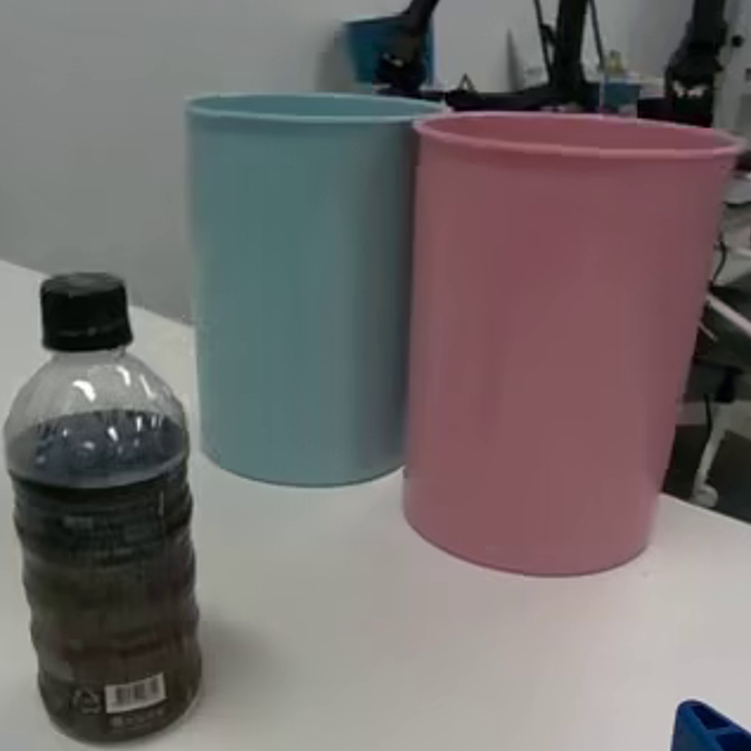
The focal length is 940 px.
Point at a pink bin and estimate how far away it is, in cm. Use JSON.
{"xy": [557, 309], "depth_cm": 43.7}
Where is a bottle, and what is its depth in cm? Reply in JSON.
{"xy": [98, 465], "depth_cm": 32.7}
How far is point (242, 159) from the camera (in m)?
0.51
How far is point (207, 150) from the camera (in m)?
0.52
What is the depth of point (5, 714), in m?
0.39
